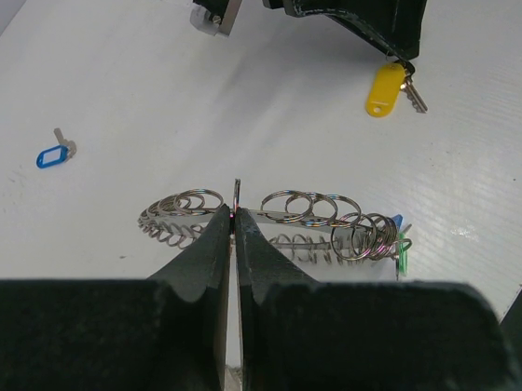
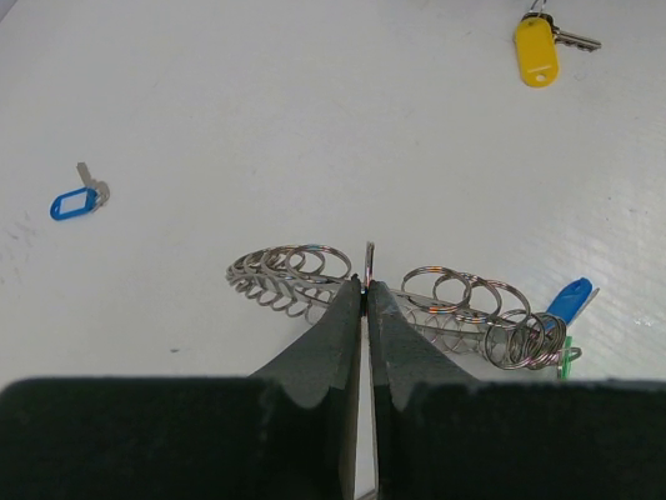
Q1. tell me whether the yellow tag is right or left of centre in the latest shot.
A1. Right

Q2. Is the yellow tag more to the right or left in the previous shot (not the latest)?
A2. Right

